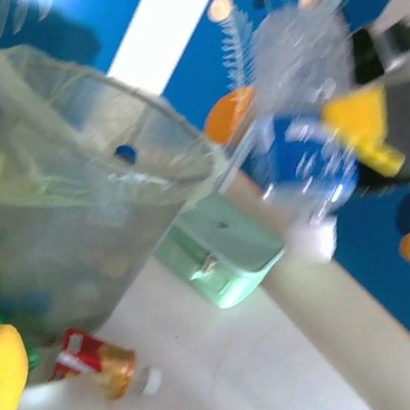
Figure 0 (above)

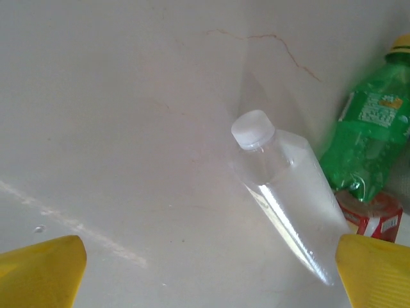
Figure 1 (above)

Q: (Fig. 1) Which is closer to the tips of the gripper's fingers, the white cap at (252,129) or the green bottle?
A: white cap
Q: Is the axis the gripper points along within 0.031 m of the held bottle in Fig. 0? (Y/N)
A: N
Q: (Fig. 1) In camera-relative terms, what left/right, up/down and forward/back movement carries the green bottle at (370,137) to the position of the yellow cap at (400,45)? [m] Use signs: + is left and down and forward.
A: -0.033, -0.088, 0.006
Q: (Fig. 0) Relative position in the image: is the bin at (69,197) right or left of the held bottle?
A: left
